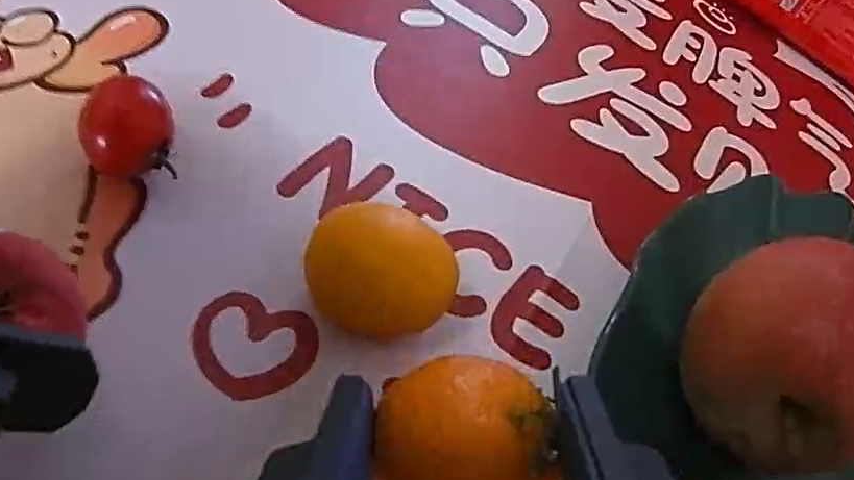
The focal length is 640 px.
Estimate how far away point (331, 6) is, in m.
0.236
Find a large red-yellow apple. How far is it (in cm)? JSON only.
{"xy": [798, 350], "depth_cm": 12.9}
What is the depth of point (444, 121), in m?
0.216
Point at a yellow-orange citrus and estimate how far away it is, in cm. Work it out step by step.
Pixel: (381, 270)
Endpoints: (303, 271), (459, 271)
Size in pixels = 459 - 303 = 156 px
Real size ~ 3.6 cm
Depth = focal length * real size / size in pixels = 640 * 3.6 / 156 = 14.8 cm
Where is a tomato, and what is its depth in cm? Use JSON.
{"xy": [125, 124], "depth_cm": 14.6}
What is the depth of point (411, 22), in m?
0.246
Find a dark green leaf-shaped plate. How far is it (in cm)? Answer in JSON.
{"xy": [634, 334], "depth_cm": 15.4}
